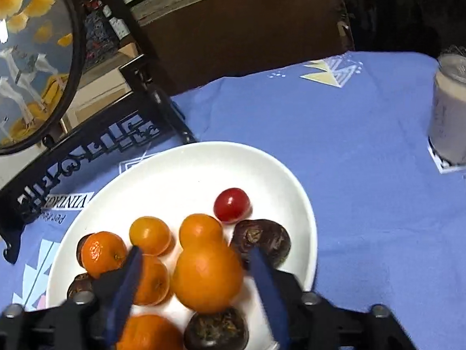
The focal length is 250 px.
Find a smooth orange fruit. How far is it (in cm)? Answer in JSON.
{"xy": [208, 273], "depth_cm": 13.2}
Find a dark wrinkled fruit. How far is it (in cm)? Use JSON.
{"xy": [217, 337], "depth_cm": 12.6}
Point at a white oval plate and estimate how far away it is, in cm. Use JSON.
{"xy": [179, 182], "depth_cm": 27.2}
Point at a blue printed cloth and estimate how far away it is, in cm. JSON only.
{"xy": [385, 229], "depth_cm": 14.8}
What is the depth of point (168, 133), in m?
0.381
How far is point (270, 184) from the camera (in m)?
0.200
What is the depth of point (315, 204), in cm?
19.6
